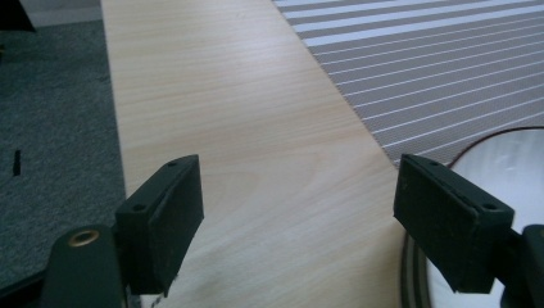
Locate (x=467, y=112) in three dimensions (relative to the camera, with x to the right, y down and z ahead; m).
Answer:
(0.155, -0.033, 0.219)

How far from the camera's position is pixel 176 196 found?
8.0 centimetres

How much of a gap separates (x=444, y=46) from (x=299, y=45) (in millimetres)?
147

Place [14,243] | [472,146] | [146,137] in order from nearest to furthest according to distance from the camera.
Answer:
[472,146], [146,137], [14,243]

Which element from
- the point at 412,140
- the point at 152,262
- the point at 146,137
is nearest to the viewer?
the point at 152,262

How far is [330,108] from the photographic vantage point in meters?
0.20

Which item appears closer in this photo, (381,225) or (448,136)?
(381,225)

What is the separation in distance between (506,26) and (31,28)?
1319mm

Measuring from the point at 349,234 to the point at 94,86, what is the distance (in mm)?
1236

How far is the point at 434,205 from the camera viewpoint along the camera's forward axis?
0.263ft

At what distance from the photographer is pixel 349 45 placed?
253mm

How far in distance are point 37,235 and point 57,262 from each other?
3.121ft

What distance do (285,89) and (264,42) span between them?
0.06 metres

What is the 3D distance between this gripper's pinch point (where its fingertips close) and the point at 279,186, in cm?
5.2

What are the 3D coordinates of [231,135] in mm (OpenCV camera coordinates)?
(-26, -12, 182)

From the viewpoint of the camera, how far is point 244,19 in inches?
10.21

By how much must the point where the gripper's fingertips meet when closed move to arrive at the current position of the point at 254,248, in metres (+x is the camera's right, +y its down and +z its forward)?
(-0.019, 0.041, 0.029)

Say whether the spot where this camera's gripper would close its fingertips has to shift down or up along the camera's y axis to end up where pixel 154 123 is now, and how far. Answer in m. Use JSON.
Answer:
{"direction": "up", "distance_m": 0.027}

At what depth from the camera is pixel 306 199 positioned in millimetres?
161

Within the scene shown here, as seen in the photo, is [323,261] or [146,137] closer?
[323,261]

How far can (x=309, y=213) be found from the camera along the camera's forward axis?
0.513 feet

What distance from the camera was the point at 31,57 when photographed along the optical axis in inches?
45.09

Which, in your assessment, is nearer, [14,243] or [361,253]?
[361,253]

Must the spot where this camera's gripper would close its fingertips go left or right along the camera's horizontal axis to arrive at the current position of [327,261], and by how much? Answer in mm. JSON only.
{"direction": "right", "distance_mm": 19}

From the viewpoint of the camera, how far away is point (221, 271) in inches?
5.30

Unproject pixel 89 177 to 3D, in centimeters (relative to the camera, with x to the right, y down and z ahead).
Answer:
(-57.9, 7.5, 87.4)

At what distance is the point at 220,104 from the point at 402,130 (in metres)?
0.13
